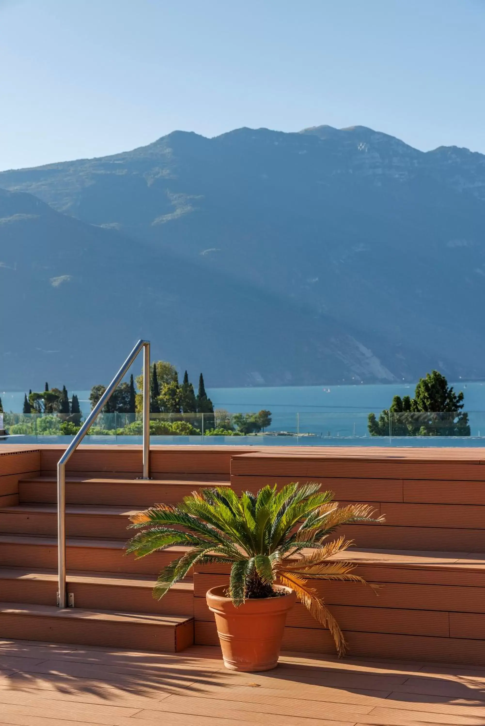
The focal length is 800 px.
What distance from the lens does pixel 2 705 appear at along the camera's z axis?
3.37 meters

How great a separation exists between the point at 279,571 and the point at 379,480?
82 centimetres

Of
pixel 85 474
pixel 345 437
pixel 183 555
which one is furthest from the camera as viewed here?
pixel 345 437

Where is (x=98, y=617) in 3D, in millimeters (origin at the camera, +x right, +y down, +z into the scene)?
(-760, 1346, 4234)

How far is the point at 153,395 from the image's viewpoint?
23.7m

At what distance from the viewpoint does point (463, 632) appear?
3732 millimetres

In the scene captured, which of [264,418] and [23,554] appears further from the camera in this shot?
[264,418]

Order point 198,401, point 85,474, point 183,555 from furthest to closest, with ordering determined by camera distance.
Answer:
1. point 198,401
2. point 85,474
3. point 183,555

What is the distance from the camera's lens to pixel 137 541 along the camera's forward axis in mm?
4062

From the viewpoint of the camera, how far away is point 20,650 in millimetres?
4125

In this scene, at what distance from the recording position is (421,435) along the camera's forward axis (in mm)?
10430

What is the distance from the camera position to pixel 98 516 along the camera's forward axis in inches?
196

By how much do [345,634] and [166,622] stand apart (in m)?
0.92

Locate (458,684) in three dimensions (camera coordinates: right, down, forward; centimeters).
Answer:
(93, 139, 345)

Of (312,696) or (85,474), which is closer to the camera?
(312,696)

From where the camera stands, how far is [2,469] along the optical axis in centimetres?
531

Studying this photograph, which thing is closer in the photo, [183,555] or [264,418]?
[183,555]

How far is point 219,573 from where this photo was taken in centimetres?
416

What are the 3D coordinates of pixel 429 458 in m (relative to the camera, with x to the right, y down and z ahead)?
(1.03, 0.52, 4.39)

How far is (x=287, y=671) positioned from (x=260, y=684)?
0.71ft

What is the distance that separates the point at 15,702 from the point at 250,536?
49.9 inches

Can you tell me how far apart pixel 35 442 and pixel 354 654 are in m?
5.59

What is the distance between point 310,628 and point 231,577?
0.68 meters
